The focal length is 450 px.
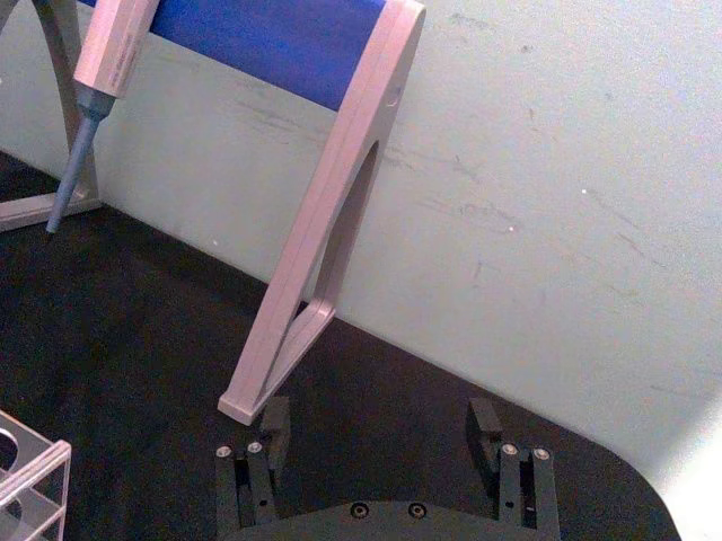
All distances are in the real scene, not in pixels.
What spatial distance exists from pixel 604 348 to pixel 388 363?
0.636ft

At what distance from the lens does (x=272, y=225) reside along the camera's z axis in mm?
445

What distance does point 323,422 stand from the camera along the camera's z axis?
1.062ft

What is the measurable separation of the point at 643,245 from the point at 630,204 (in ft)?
0.12

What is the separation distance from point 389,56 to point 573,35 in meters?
0.17

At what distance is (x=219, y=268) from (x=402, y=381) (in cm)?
21.3

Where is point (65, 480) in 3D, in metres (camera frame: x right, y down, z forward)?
(-0.128, 0.092, 0.193)

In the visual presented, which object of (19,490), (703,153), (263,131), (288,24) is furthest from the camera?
(263,131)

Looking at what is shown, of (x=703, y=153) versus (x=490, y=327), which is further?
(x=490, y=327)

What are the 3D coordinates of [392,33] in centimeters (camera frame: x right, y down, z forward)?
(1.9, -13.2, 24.6)

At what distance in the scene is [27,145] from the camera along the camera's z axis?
496 mm

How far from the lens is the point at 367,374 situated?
38.6cm

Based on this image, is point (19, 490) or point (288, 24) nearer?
point (19, 490)

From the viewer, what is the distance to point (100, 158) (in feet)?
1.54

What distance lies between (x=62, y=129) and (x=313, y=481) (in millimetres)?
455

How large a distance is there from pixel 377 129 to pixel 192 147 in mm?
245

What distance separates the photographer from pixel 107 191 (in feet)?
1.58

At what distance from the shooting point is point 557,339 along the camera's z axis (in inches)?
15.91

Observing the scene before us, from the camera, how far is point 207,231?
1.537ft

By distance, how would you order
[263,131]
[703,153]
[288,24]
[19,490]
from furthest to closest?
[263,131] → [703,153] → [288,24] → [19,490]

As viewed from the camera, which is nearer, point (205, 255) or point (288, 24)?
point (288, 24)

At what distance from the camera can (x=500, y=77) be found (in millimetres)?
345

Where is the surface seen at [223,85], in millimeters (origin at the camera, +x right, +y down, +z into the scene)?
(-124, -172, 409)
